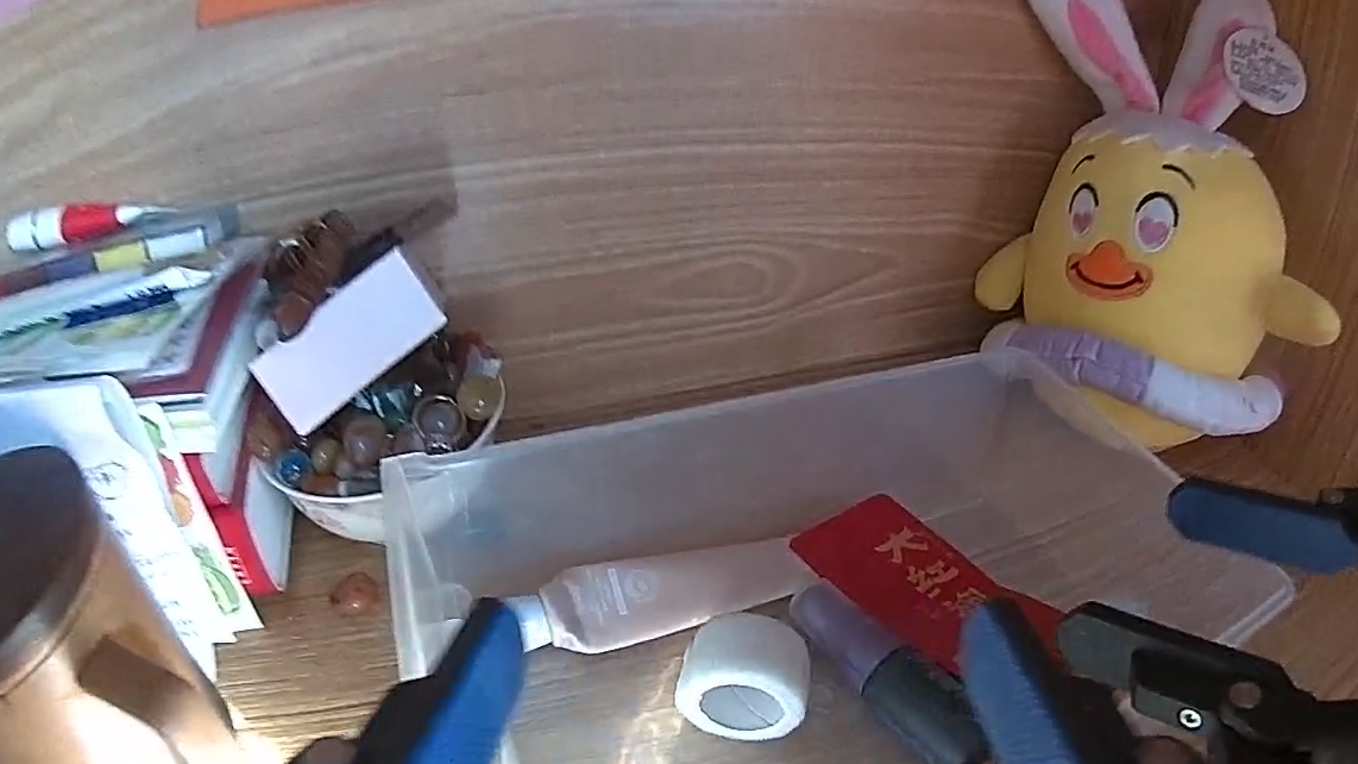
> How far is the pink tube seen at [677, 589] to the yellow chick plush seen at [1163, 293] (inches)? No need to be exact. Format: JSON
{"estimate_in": 10}
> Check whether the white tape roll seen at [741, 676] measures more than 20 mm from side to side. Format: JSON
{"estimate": true}
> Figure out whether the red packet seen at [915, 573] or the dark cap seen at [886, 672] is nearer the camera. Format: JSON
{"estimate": "dark cap"}
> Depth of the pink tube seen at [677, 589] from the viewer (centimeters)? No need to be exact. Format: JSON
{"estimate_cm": 26}
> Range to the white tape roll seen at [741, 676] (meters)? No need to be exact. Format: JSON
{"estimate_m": 0.20}
